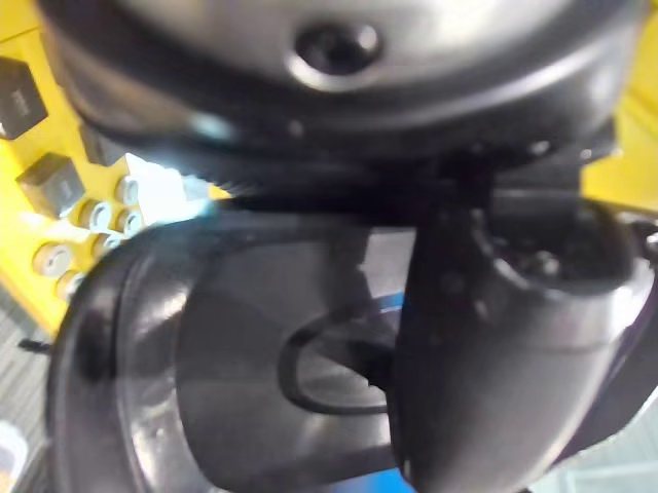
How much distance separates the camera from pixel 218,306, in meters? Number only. 0.086
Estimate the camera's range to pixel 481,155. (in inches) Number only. 2.1
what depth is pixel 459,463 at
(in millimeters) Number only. 64
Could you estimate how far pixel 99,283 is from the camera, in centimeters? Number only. 6.7
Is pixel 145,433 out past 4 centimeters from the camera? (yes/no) yes
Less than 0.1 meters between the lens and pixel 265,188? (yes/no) yes
